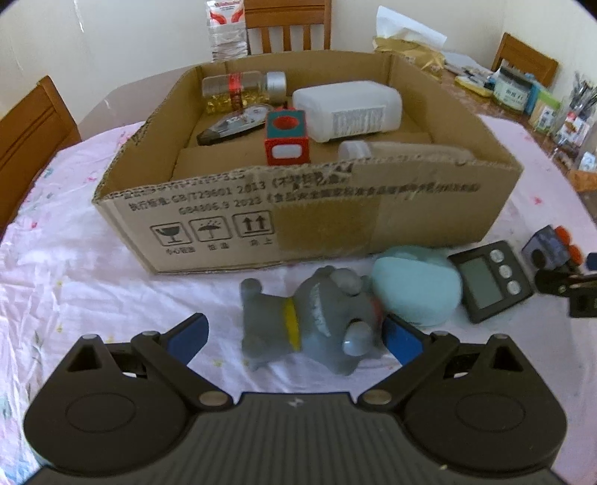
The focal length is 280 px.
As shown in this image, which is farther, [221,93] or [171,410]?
[221,93]

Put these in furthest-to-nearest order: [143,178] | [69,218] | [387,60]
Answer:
[387,60]
[69,218]
[143,178]

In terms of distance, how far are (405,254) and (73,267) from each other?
10.16 inches

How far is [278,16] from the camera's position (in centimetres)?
81.7

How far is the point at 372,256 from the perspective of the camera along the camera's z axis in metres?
0.18

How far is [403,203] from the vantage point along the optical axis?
13.9 cm

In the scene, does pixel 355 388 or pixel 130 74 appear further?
pixel 130 74

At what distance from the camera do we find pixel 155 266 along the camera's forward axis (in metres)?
0.17

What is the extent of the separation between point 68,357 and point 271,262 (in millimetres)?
129

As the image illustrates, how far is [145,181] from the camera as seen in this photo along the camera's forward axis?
0.17 m

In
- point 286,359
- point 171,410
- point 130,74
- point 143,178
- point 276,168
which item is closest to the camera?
point 171,410

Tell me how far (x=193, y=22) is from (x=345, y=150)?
4.014ft

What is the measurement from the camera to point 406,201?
138mm

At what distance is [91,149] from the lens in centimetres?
29.6

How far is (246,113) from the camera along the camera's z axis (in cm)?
25.8

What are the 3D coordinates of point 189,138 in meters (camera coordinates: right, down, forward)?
(-0.110, -0.116, 0.258)

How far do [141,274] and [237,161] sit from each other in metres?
0.12

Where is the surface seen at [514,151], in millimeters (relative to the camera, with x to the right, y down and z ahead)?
(294, -133, 268)

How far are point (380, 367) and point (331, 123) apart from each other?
0.18 meters

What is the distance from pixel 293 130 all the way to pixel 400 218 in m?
0.09

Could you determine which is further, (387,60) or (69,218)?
(387,60)

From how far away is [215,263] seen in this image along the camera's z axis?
0.564ft

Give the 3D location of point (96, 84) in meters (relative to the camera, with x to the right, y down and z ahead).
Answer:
(-1.007, -0.839, 0.939)
